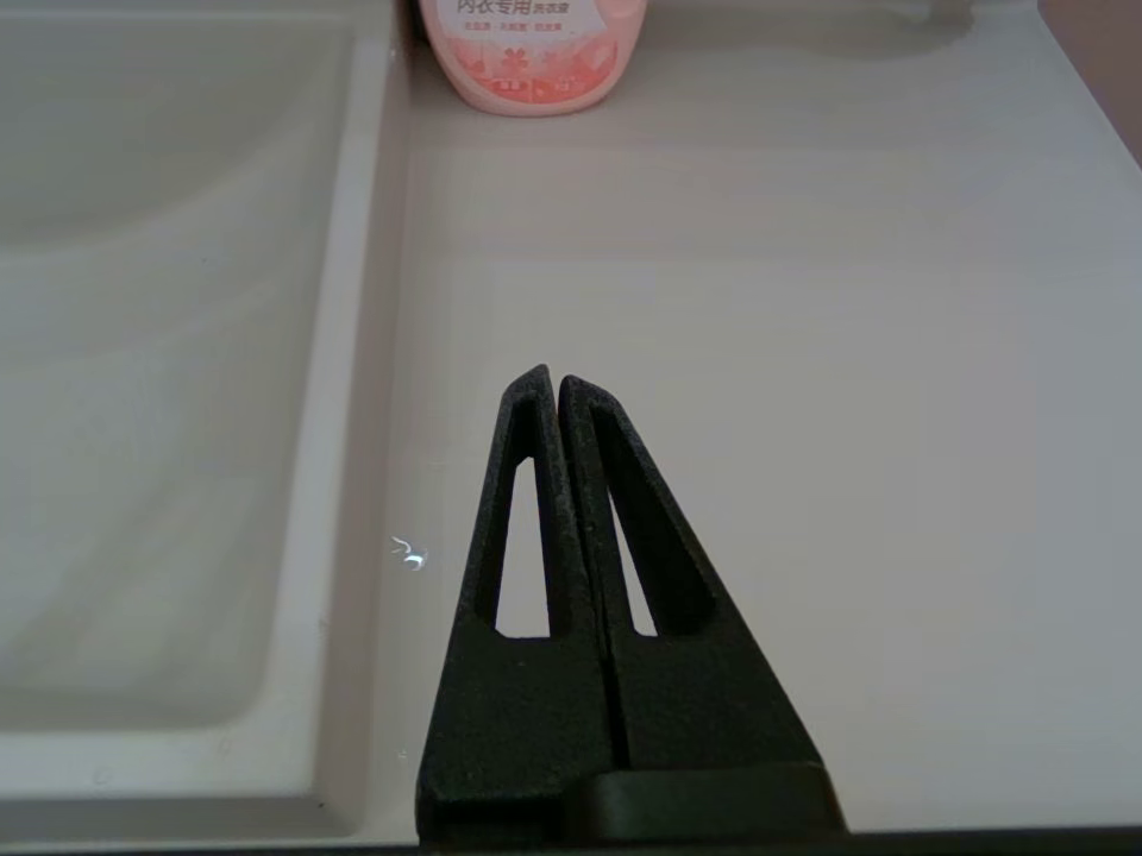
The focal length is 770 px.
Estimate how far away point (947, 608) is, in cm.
26.7
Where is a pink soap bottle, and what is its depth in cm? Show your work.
Pixel: (533, 55)
Endpoints: (435, 58), (629, 58)
Apparent size = 629 - 435 = 194 px
Physical size ≈ 9.5 cm
Depth = focal length * physical size / apparent size = 770 * 9.5 / 194 = 37.7 cm
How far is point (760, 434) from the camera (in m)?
0.30
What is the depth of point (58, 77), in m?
0.36
